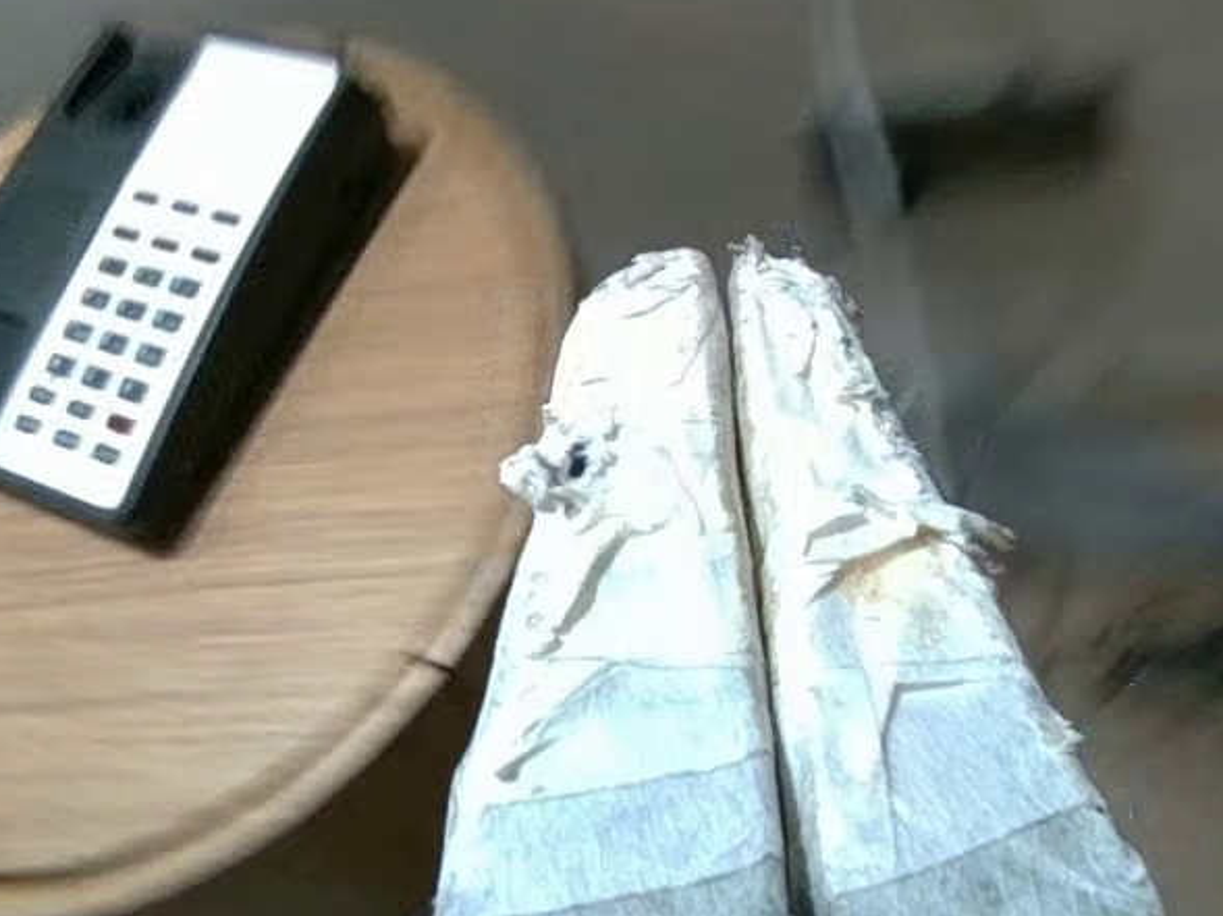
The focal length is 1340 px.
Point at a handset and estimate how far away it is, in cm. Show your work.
Position in the image: (169, 237)
Edges: (16, 490), (282, 47)
Apparent size = √((282 - 16)² + (490 - 47)²) = 517 px
Physical size ≈ 20.7 cm
Distance from the camera = focal length × physical size / apparent size = 1340 × 20.7 / 517 = 53.7 cm
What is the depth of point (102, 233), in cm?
54.1
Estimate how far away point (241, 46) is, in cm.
56.0
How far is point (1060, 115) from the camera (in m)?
0.74
